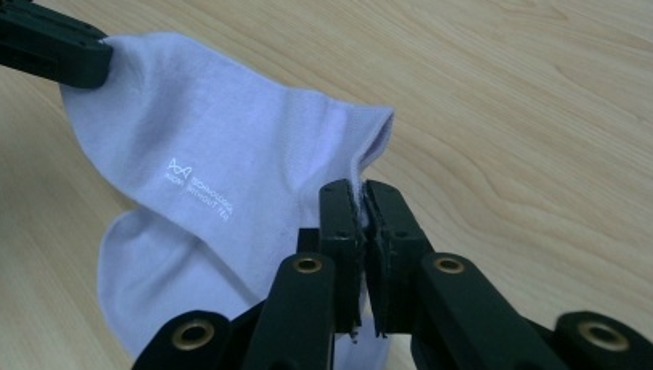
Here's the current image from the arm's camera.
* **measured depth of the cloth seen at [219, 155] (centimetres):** 16
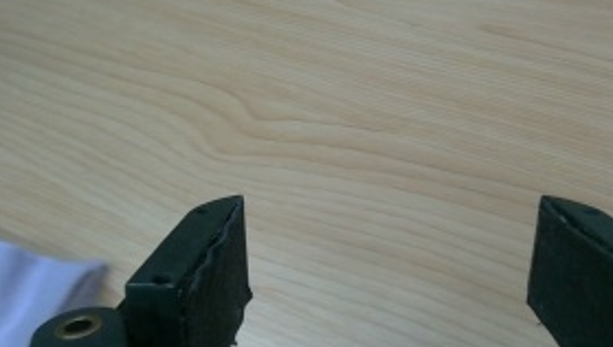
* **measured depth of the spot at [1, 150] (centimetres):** 25
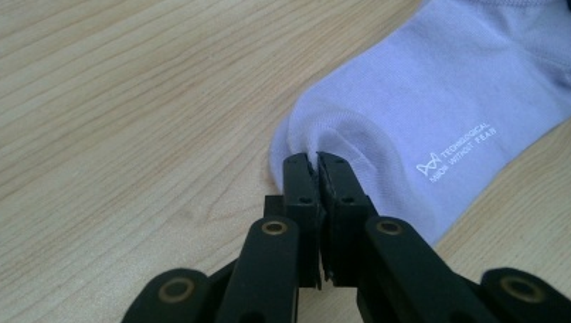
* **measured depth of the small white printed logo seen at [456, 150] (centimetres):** 13
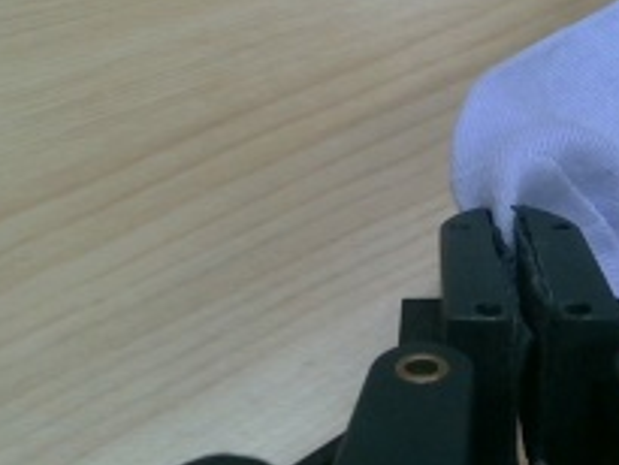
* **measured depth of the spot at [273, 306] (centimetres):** 18
